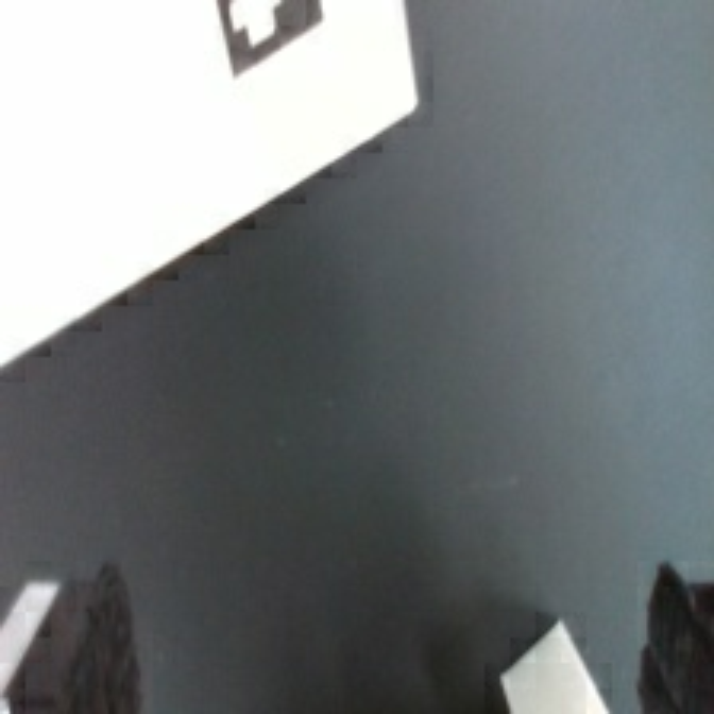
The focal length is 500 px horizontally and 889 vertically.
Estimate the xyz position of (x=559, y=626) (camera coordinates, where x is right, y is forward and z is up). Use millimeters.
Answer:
(59, 151, -46)

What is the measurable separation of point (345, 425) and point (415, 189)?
3.8 centimetres

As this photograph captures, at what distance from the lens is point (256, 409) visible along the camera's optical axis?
124mm

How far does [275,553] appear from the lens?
134 mm

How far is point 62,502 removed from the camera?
12.2cm

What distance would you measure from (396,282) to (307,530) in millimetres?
44

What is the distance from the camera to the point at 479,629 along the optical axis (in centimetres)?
14.9

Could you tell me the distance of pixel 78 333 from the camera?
0.114 meters

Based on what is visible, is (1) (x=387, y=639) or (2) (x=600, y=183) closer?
(2) (x=600, y=183)

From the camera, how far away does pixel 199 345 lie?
11.9 cm

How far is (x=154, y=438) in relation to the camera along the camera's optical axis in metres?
0.122

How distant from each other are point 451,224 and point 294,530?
0.197 feet

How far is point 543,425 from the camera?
13.7 cm

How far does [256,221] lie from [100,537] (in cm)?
6.0

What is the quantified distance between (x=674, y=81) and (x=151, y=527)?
14.2cm

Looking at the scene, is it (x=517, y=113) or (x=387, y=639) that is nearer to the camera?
(x=517, y=113)

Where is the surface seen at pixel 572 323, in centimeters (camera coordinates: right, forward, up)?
(5.5, 13.2, 0.4)

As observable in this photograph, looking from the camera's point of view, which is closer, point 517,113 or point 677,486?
point 517,113

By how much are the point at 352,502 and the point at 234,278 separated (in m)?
0.045

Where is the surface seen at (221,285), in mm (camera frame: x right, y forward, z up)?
(-32, 116, 9)

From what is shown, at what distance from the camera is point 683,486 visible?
0.488ft
